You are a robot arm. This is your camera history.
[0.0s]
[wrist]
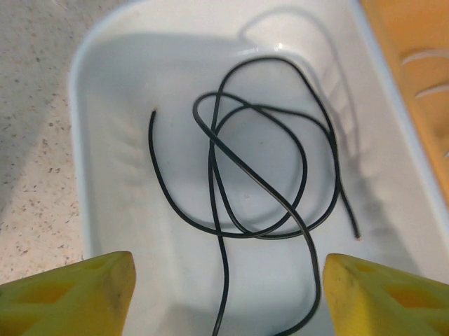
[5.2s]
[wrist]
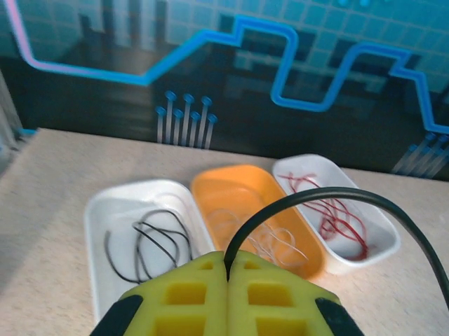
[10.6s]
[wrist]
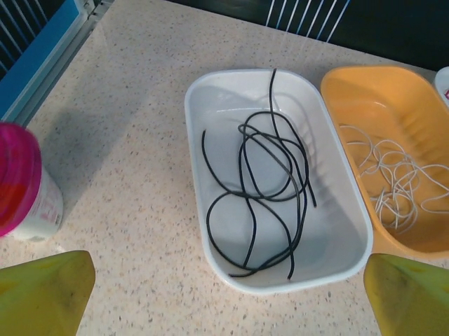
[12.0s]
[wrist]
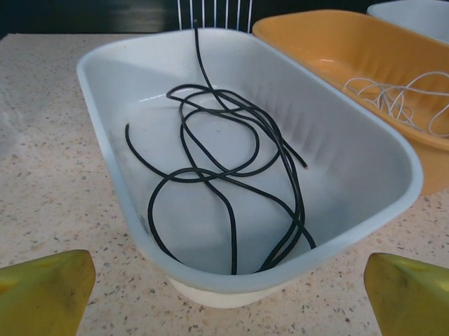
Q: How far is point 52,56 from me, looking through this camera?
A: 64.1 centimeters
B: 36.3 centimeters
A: B: 36.3 centimeters
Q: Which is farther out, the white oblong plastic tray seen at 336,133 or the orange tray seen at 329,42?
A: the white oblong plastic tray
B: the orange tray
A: B: the orange tray
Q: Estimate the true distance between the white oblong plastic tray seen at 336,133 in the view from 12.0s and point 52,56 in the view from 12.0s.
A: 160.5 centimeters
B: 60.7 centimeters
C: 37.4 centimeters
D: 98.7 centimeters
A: C: 37.4 centimeters
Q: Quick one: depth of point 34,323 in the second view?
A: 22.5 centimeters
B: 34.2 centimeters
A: B: 34.2 centimeters
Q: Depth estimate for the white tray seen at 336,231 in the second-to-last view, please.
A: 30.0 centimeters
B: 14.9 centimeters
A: A: 30.0 centimeters
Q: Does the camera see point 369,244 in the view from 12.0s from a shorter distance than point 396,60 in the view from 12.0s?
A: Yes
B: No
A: A: Yes
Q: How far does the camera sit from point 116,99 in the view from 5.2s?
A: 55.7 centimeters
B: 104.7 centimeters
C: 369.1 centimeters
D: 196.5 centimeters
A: A: 55.7 centimeters
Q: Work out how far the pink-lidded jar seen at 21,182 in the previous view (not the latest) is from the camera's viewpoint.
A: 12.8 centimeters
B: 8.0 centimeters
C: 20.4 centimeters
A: C: 20.4 centimeters
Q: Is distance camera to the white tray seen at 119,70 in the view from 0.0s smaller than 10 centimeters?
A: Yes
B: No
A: B: No
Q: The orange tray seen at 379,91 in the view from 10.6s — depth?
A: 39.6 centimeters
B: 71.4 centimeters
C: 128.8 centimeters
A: A: 39.6 centimeters
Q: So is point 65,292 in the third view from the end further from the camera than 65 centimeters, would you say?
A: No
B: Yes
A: A: No
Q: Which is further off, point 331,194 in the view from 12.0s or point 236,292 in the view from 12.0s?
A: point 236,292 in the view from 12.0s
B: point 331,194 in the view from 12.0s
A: B: point 331,194 in the view from 12.0s
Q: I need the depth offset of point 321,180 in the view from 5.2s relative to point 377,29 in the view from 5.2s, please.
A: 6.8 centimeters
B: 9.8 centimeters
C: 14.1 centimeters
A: C: 14.1 centimeters
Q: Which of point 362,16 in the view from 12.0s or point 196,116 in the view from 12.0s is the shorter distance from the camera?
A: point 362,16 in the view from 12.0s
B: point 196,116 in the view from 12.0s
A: B: point 196,116 in the view from 12.0s
